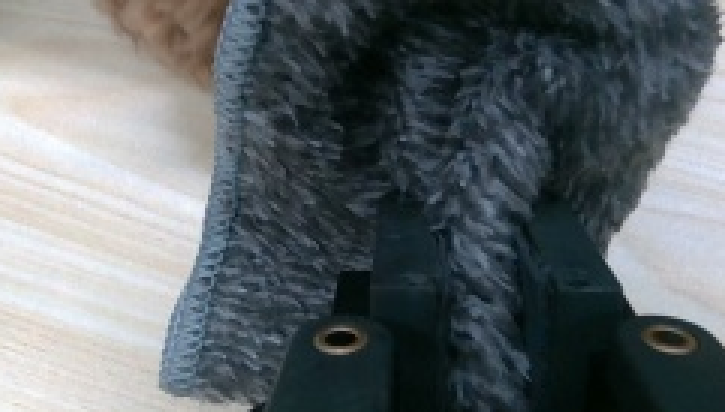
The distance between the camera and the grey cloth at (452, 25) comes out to 8.6 cm.
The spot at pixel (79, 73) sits 20.0 cm from the camera.
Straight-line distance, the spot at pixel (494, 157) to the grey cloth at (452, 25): 1.9 cm.
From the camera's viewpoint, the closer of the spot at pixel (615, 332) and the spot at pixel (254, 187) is the spot at pixel (615, 332).
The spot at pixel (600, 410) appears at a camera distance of 7.4 cm.
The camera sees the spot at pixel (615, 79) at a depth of 8.3 cm.
